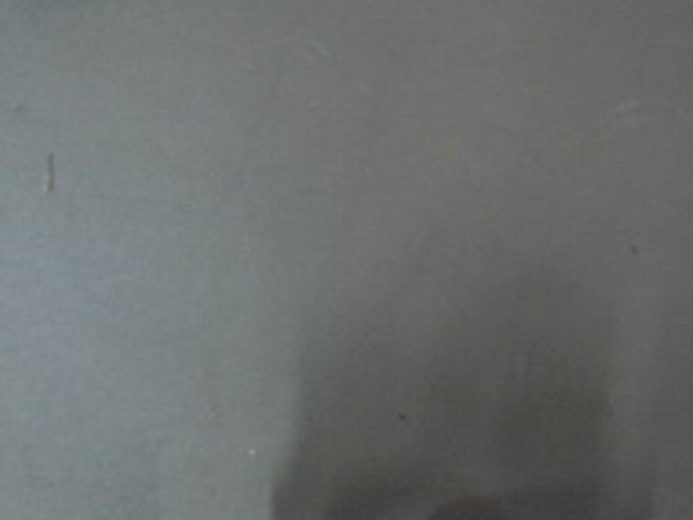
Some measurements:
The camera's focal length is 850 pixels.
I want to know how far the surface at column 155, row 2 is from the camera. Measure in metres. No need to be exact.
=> 0.14 m.
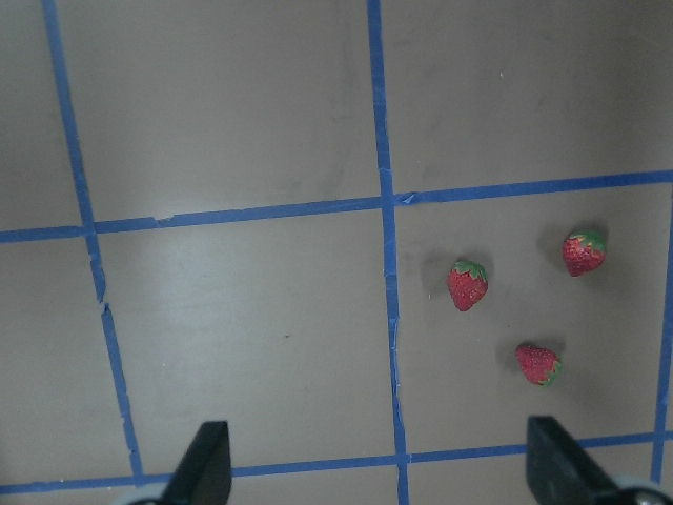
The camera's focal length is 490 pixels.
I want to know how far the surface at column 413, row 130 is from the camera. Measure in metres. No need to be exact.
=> 0.38 m.
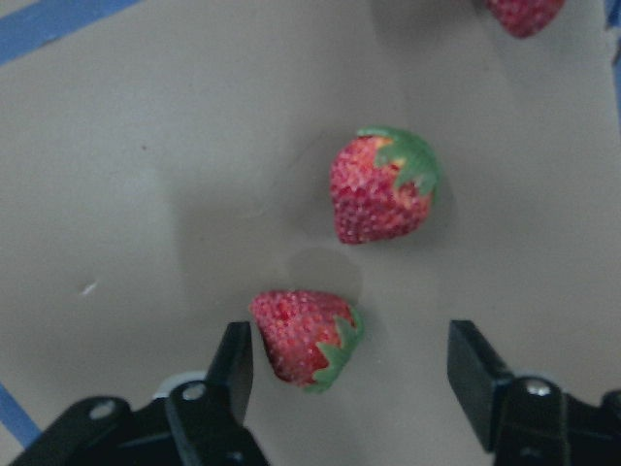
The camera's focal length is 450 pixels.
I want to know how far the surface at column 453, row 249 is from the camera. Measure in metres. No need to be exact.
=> 0.16 m.
